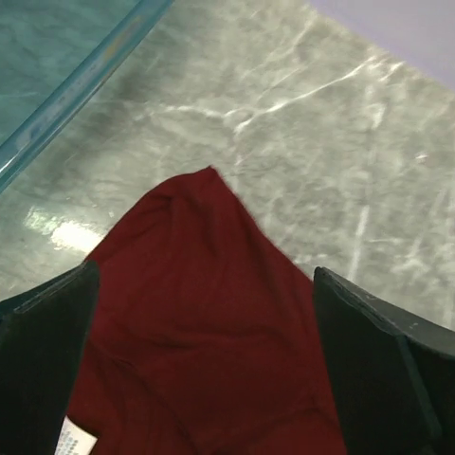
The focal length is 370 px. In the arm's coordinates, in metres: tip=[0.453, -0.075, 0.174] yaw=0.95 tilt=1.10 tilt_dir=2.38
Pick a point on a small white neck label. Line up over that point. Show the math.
Small white neck label: at (76, 441)
Where the gripper would land: (163, 288)
Error right in the picture ≈ -0.057 m
Error up in the picture ≈ -0.108 m
Picture right, in the arm's axes = (cos(yaw), sin(yaw)) = (cos(0.95), sin(0.95)) = (0.582, 0.813)
Picture up, in the arm's axes = (-sin(yaw), cos(yaw)) = (-0.813, 0.582)
Move = error right × picture right + error up × picture up = -0.057 × (0.582, 0.813) + (-0.108) × (-0.813, 0.582) = (0.055, -0.109) m
Target = tip + move = (0.453, -0.075) + (0.055, -0.109) = (0.508, -0.184) m
Length of the move = √(0.055² + (-0.109)²) = 0.122 m
Lined up already (within 0.02 m)? 0.122 ≥ 0.02, so no
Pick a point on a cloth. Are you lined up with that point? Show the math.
Cloth: at (203, 362)
Where the gripper would land: (163, 288)
Error right in the picture ≈ 0.034 m
Error up in the picture ≈ -0.056 m
Picture right, in the arm's axes = (cos(yaw), sin(yaw)) = (cos(0.95), sin(0.95)) = (0.582, 0.813)
Picture up, in the arm's axes = (-sin(yaw), cos(yaw)) = (-0.813, 0.582)
Move = error right × picture right + error up × picture up = 0.034 × (0.582, 0.813) + (-0.056) × (-0.813, 0.582) = (0.065, -0.005) m
Target = tip + move = (0.453, -0.075) + (0.065, -0.005) = (0.518, -0.080) m
Length of the move = √(0.065² + (-0.005)²) = 0.065 m
Lined up (within 0.02 m)? 0.065 ≥ 0.02, so no
